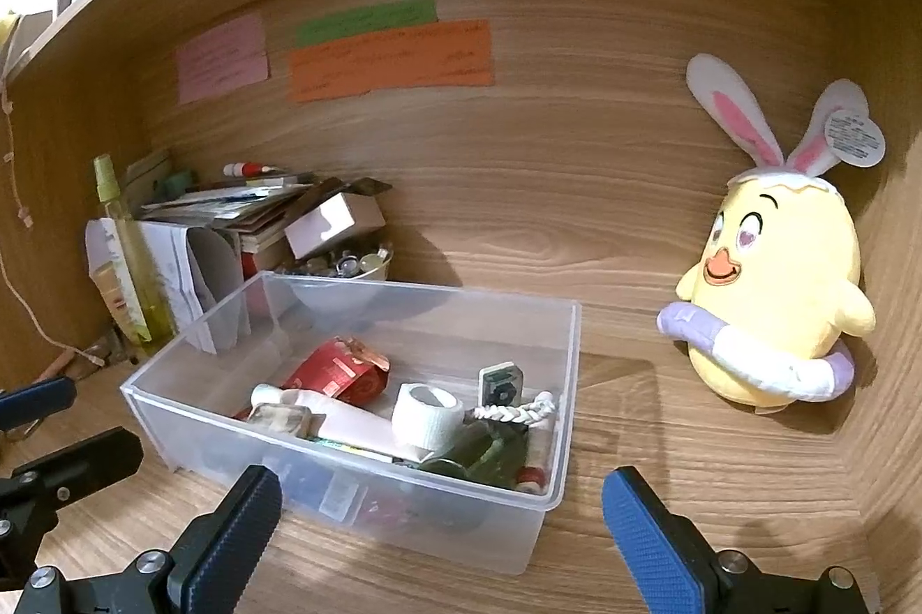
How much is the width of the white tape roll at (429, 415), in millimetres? 38 millimetres.
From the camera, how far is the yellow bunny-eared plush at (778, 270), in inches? 8.0 inches.
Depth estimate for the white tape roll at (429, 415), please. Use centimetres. 23.2 centimetres.
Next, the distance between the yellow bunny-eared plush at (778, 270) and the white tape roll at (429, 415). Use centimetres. 23.4 centimetres.
